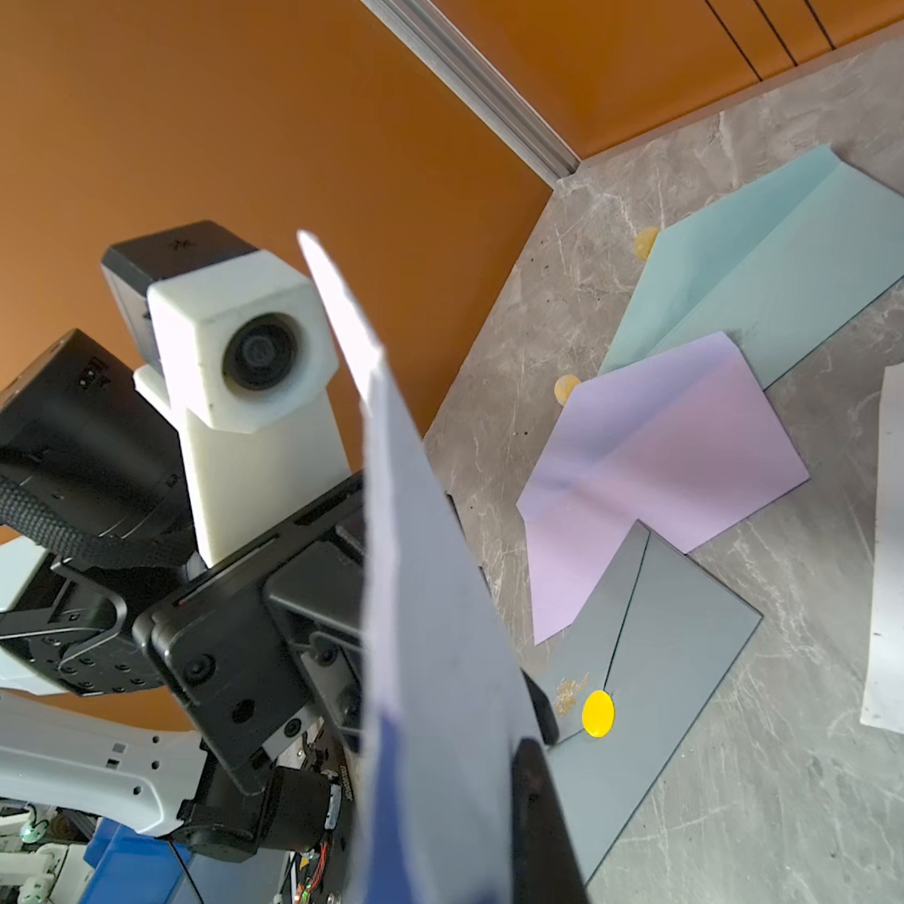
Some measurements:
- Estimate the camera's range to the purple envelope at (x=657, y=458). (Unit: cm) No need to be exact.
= 39
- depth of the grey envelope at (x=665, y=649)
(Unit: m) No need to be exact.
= 0.32
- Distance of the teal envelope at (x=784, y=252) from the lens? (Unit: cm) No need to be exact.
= 38
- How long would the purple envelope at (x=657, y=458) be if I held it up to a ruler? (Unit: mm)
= 220
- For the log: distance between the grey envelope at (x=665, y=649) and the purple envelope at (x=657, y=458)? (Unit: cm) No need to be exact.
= 13
